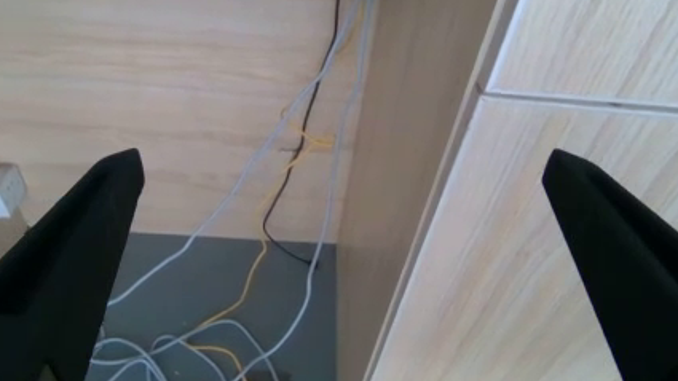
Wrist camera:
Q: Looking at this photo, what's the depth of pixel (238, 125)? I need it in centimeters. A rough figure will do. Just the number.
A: 103
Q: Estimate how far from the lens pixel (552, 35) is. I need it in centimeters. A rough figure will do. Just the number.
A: 34
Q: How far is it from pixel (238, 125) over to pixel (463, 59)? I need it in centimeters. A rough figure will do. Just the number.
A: 70
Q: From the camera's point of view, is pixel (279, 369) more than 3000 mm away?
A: No
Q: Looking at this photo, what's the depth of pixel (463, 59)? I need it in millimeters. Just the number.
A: 394
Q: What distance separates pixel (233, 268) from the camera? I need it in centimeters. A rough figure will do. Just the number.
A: 121
